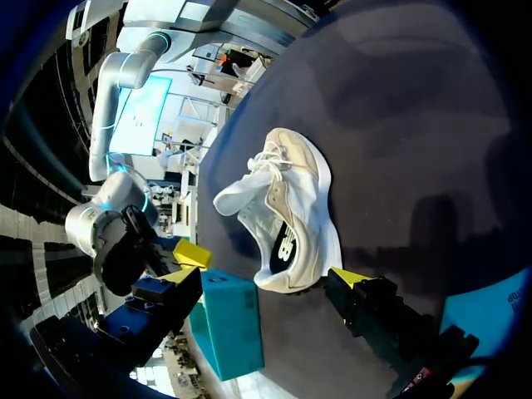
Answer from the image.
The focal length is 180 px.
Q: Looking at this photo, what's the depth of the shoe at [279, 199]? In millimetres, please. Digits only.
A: 218
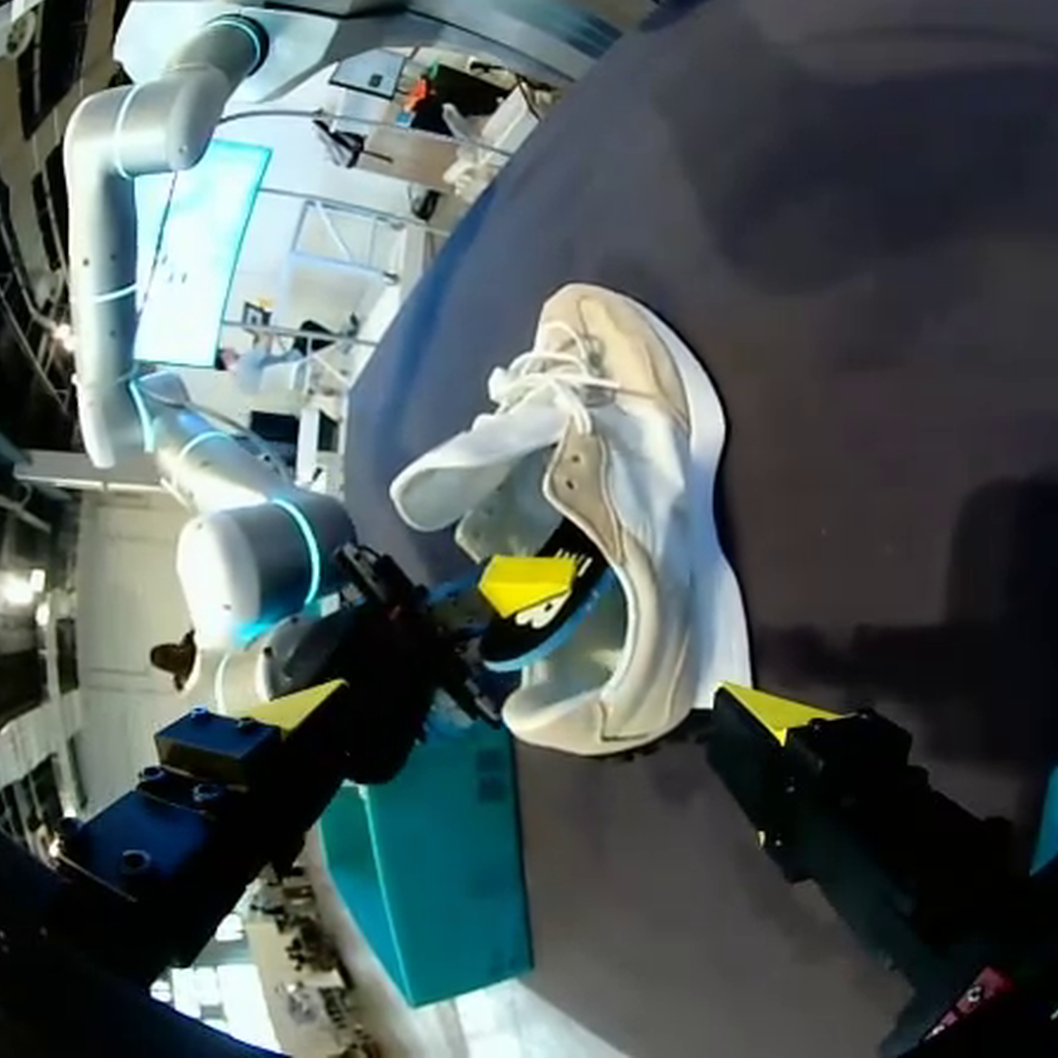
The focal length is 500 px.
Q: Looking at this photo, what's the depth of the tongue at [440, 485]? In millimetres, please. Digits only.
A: 217
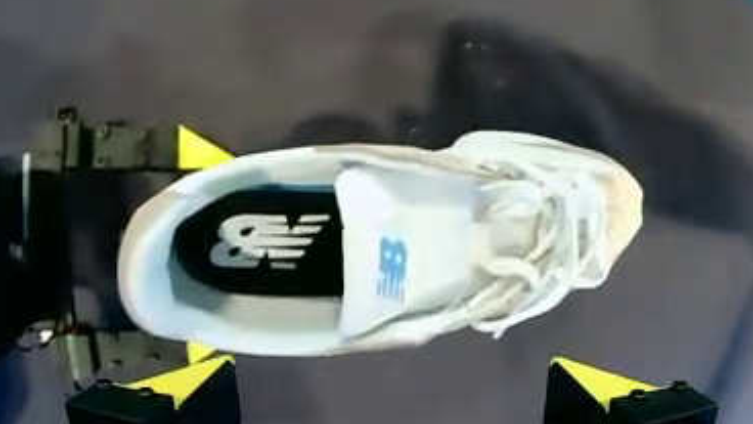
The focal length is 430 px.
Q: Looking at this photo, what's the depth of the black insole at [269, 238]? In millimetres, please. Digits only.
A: 209
